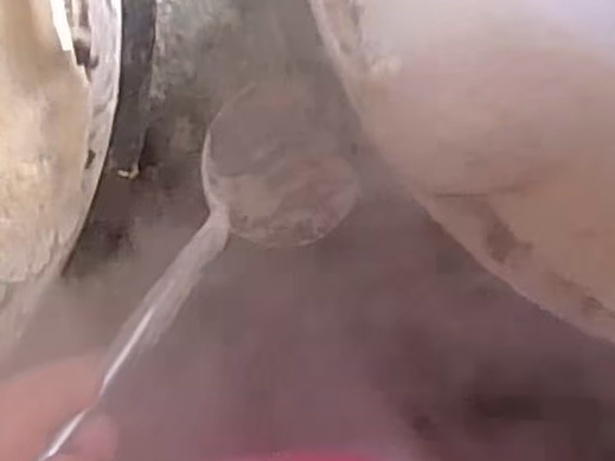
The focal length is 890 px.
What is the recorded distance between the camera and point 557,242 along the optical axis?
545 millimetres

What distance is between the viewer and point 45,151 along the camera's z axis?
51.9cm

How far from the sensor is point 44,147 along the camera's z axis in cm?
51.9

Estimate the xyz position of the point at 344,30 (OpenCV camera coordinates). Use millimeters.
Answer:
(20, -115, 526)

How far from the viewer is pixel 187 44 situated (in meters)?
1.068

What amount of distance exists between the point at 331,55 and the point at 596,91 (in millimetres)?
149

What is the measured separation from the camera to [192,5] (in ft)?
3.509

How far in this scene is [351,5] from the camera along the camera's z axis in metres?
0.524

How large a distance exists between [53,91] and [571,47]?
29.6 cm

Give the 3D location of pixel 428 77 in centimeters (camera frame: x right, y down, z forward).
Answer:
(6.7, -8.6, 52.3)

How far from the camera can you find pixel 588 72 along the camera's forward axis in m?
0.527

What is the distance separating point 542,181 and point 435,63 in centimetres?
9.3

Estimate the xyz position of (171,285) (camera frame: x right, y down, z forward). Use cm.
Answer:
(-7.9, 3.1, 50.4)

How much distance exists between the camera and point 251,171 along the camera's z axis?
598mm

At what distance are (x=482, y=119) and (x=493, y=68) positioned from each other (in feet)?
0.093

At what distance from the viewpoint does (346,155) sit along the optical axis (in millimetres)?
614

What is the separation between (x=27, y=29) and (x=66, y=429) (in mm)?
244
